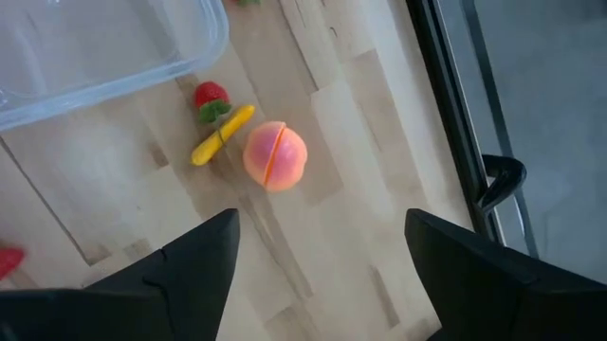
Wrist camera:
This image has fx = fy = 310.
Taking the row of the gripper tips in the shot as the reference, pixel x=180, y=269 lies below it.
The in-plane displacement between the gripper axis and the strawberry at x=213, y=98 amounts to 8 cm to the left and 2 cm up.
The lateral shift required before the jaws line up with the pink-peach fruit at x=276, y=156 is 3 cm to the left.
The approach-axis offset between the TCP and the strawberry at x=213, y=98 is 14 cm.
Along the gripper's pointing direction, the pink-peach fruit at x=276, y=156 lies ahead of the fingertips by 13 cm.
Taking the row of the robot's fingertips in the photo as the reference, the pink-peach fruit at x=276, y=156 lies above it.
